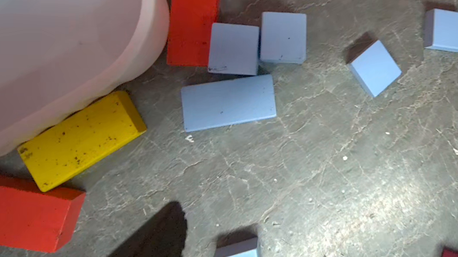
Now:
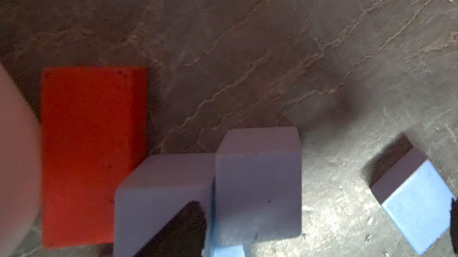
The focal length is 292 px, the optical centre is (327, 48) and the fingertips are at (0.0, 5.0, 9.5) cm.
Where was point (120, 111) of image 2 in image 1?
out of view
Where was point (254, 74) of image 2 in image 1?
out of view
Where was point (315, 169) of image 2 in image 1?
[312, 49]
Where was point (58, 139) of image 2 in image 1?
[179, 9]
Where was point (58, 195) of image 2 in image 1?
[177, 37]
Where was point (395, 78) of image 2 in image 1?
[361, 0]
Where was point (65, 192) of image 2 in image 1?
[179, 36]
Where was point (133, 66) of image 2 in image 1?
out of view
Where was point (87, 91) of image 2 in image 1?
out of view
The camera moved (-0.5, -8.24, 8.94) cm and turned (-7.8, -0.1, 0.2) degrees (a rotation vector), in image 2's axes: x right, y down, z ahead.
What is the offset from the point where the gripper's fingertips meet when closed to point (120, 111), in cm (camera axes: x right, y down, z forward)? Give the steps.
Match in image 1: out of view, so can't triangulate
Depth by eye ≈ 10.6 cm
Right of the camera ≈ -7.5 cm
Down from the camera ≈ 2.1 cm
Offset = (right, down, depth) - fingertips = (-7.5, 2.1, 10.6) - (0.0, 5.0, 9.5) = (-7.5, -2.9, 1.1) cm
Would closing now pinch that exact spot? no
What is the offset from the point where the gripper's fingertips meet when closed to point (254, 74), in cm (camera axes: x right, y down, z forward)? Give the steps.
Match in image 1: out of view, so can't triangulate
Depth by eye ≈ 12.9 cm
Right of the camera = (x - centre x) × depth / focal length = (254 - 327) × 12.9 / 292 = -3.2 cm
Down from the camera = (y - centre y) × depth / focal length = (74 - 48) × 12.9 / 292 = 1.1 cm
Offset = (right, down, depth) - fingertips = (-3.2, 1.1, 12.9) - (0.0, 5.0, 9.5) = (-3.2, -3.9, 3.4) cm
Would closing now pinch that exact spot? no
